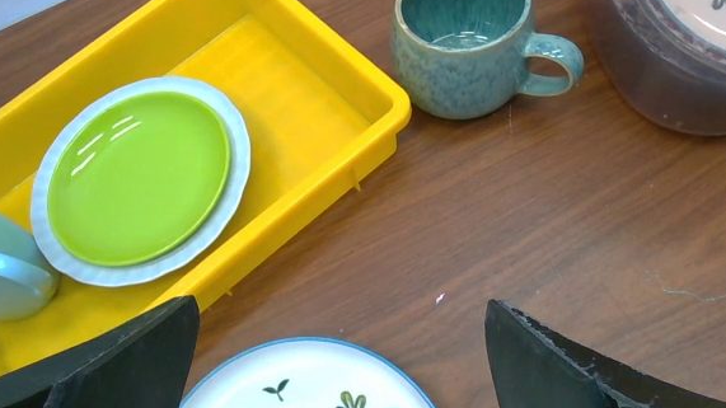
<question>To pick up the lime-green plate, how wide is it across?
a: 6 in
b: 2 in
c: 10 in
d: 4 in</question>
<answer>a</answer>
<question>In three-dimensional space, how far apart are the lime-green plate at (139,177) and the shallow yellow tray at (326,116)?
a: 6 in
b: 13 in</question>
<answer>a</answer>
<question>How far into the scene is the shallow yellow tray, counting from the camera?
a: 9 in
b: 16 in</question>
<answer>b</answer>
